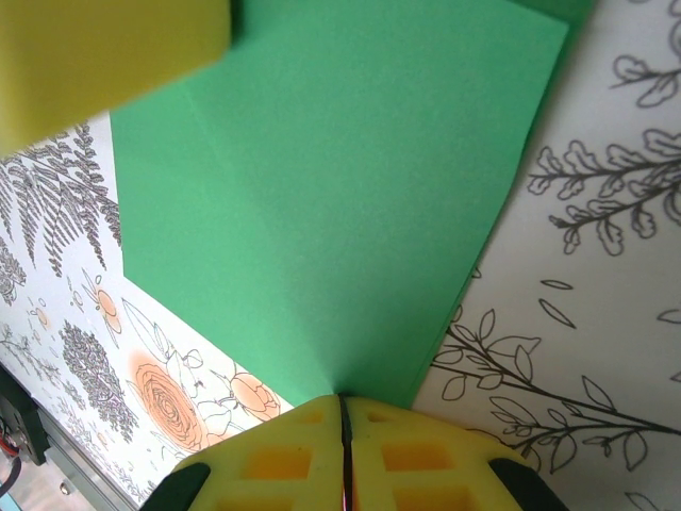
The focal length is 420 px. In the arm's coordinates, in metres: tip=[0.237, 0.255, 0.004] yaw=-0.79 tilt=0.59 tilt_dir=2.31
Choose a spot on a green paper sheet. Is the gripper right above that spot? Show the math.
Green paper sheet: at (313, 186)
Spot straight below the gripper: (348, 413)
Error right in the picture ≈ -0.005 m
Error up in the picture ≈ 0.052 m
Picture right, in the arm's axes = (cos(yaw), sin(yaw)) = (cos(-0.79), sin(-0.79)) = (0.704, -0.710)
Picture up, in the arm's axes = (-sin(yaw), cos(yaw)) = (0.710, 0.704)
Move = error right × picture right + error up × picture up = -0.005 × (0.704, -0.710) + 0.052 × (0.710, 0.704) = (0.033, 0.040) m
Goal = tip + move = (0.237, 0.255) + (0.033, 0.040) = (0.270, 0.295) m
Length of the move = √(0.033² + 0.040²) = 0.052 m
Lined up (within 0.02 m)? 0.052 ≥ 0.02, so no
